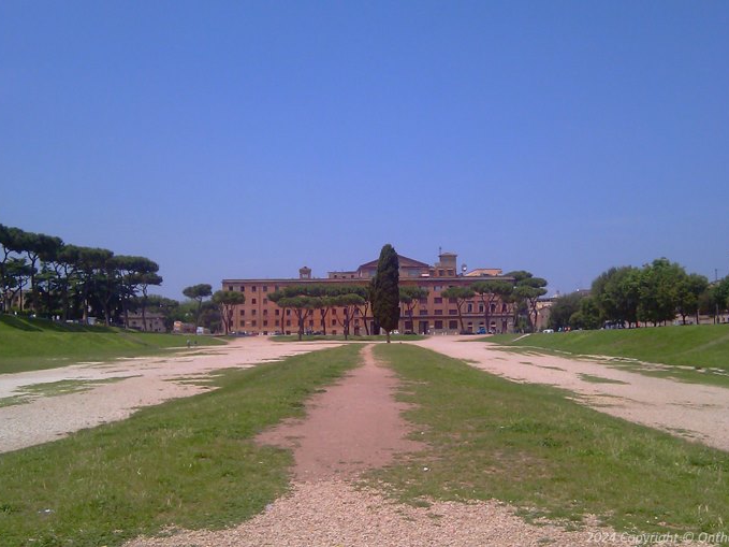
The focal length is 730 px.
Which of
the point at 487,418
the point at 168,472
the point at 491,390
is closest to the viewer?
the point at 168,472

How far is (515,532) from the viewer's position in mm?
7825

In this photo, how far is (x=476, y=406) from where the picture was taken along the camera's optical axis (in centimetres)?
1955

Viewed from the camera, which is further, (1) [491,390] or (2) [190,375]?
(2) [190,375]

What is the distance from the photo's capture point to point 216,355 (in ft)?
227

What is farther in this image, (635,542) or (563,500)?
(563,500)

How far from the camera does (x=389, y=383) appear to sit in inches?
1148

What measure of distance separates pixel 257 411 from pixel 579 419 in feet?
25.6

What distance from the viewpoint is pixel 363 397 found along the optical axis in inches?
915

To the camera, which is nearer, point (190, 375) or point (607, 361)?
point (190, 375)

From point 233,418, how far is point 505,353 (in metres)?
57.5

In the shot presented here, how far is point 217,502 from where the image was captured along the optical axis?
9284 millimetres

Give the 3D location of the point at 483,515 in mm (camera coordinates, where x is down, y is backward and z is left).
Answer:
(2825, -8528, -1394)

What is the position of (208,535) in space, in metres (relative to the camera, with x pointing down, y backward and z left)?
(2.83, -7.92, 1.68)

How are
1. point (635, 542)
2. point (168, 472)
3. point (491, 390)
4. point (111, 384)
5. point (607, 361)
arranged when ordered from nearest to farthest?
point (635, 542) < point (168, 472) < point (491, 390) < point (111, 384) < point (607, 361)

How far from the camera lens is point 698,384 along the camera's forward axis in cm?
3382

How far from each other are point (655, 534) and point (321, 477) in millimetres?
4977

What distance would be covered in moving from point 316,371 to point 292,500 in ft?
85.6

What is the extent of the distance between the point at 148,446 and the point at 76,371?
3613 cm

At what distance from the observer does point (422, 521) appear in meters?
8.32

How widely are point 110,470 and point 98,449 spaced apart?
92.1 inches

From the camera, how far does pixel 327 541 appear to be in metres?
7.69

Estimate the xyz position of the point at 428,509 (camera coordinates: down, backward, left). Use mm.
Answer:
(2859, -8833, -780)
